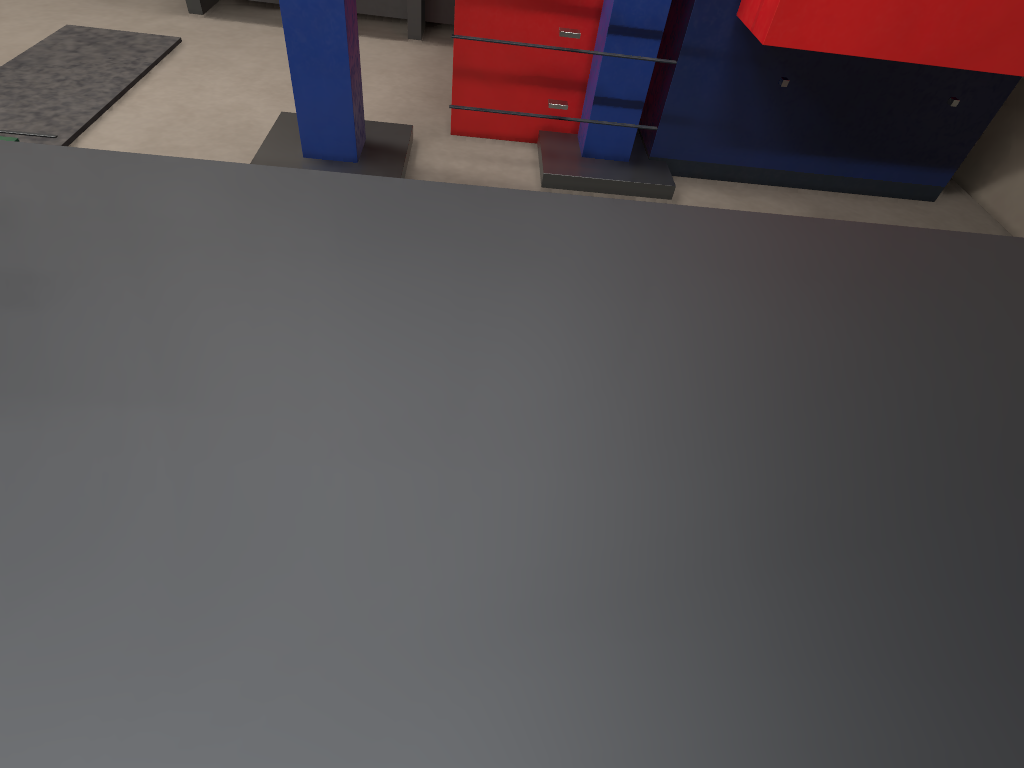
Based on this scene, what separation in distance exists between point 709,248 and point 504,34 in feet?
7.640

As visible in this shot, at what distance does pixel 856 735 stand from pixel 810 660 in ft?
0.260

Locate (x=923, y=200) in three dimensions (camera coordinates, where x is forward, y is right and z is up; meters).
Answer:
(3.454, 2.412, 1.076)

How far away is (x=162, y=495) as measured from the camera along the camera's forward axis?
73.0 centimetres

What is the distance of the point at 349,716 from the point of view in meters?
0.589

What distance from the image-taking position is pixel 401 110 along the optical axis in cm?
351.1

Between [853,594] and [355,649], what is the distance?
608 millimetres

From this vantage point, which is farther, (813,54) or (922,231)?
(813,54)

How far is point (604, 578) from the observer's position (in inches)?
28.33

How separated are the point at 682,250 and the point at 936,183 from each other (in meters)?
3.101

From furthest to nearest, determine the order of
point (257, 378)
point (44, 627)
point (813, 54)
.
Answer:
point (813, 54) > point (257, 378) > point (44, 627)

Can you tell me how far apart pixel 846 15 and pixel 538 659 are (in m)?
2.792

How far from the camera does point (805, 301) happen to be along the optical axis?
1163 millimetres

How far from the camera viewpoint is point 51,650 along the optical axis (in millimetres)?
600

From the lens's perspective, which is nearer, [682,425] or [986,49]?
[682,425]

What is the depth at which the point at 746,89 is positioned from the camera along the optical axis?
2982mm

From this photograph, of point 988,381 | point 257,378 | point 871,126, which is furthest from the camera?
point 871,126

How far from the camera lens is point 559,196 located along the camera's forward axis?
4.384ft

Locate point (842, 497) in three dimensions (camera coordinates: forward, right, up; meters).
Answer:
(0.844, 0.474, -0.163)

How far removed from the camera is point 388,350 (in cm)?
94.4

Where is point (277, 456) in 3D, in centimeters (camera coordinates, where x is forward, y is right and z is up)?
(78.6, -31.3, -9.7)

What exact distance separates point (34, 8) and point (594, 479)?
528.6 centimetres

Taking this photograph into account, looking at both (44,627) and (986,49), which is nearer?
(44,627)
